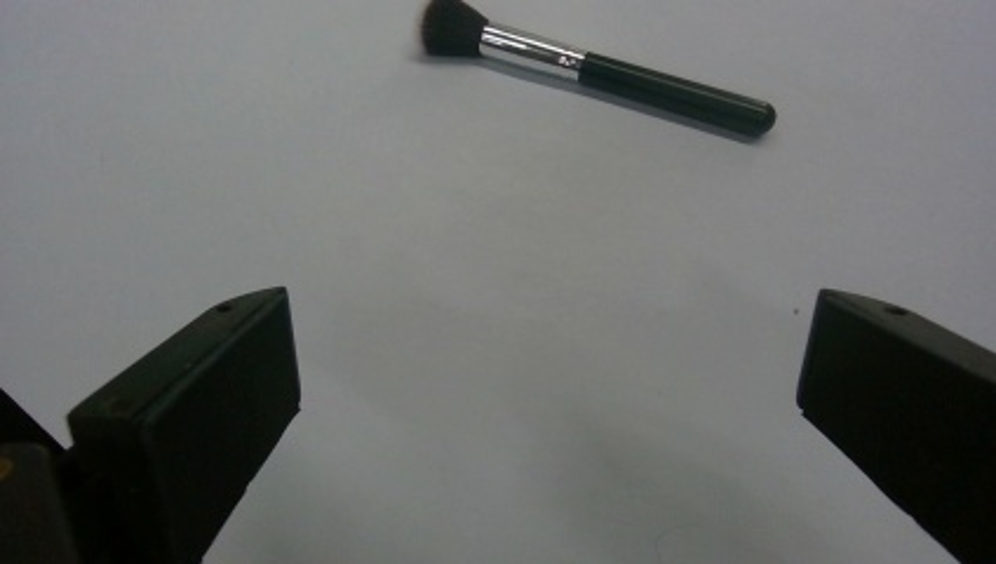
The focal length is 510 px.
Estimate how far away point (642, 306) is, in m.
0.166
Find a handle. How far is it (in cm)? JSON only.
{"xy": [715, 106], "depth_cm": 18.8}
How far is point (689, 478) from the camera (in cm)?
14.2
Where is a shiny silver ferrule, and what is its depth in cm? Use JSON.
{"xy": [510, 45], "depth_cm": 21.6}
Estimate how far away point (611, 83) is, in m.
0.201
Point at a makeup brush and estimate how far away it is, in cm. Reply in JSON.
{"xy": [461, 34], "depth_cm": 21.8}
